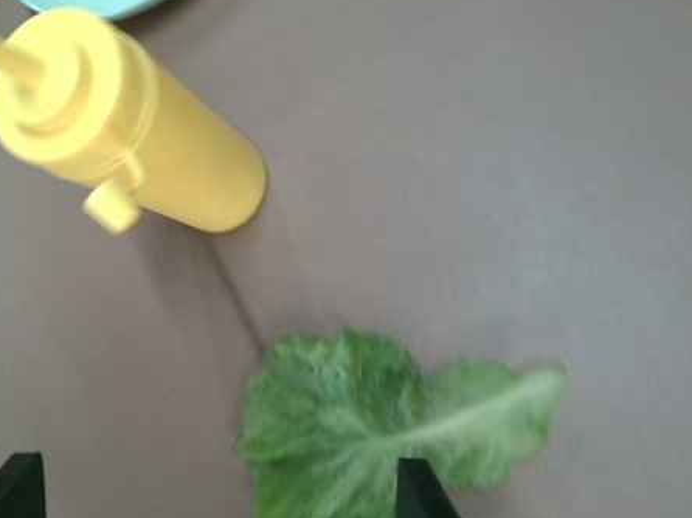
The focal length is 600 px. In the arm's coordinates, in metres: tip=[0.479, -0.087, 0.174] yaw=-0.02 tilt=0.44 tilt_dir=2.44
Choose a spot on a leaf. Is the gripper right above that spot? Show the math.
Leaf: pixel (387, 428)
Going straight down, the gripper lands at: (347, 412)
Error right in the image ~ 0.019 m
Error up in the image ~ -0.009 m
Image right, in the arm's axes = (cos(yaw), sin(yaw)) = (cos(-0.02), sin(-0.02)) = (1.000, -0.020)
Image up, in the arm's axes = (-sin(yaw), cos(yaw)) = (0.020, 1.000)
Move = error right * image right + error up * image up = 0.019 * (1.000, -0.020) + (-0.009) * (0.020, 1.000) = (0.019, -0.009) m
New position = tip + move = (0.479, -0.087) + (0.019, -0.009) = (0.498, -0.096) m
Length of the move = sqrt(0.019**2 + (-0.009)**2) = 0.021 m
Lined up (within 0.02 m)? 0.021 >= 0.02, so no
